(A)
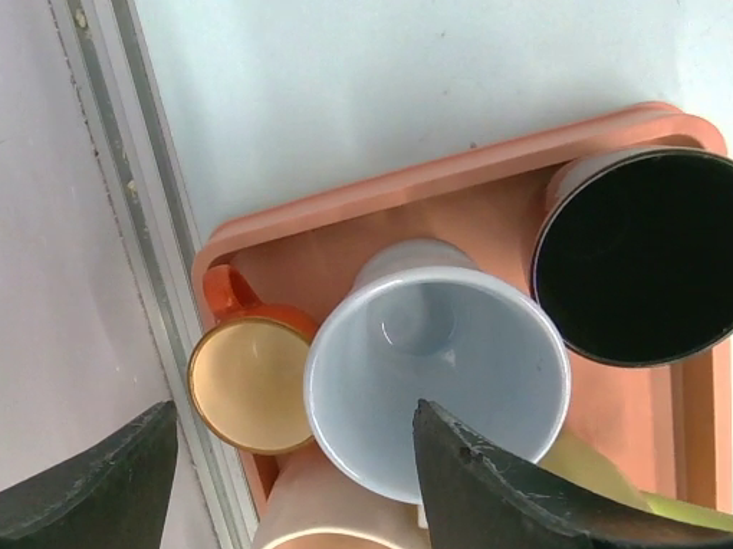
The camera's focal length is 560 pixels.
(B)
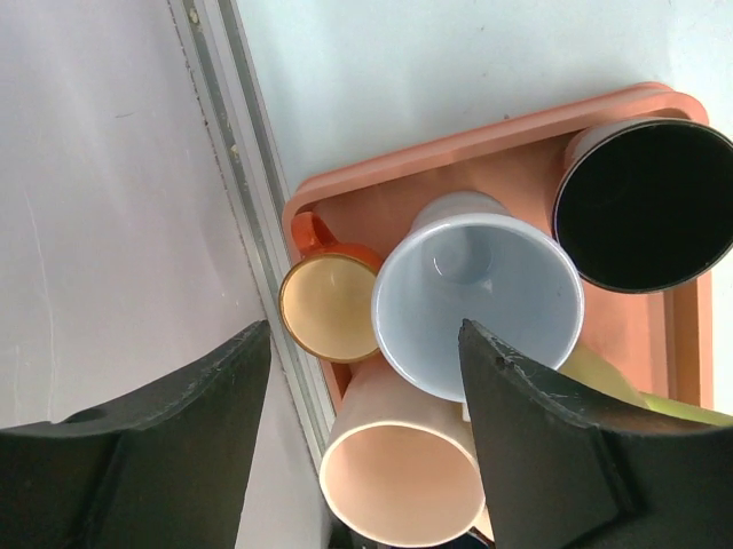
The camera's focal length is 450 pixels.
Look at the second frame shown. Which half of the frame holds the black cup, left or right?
Right
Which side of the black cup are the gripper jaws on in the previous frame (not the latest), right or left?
Left
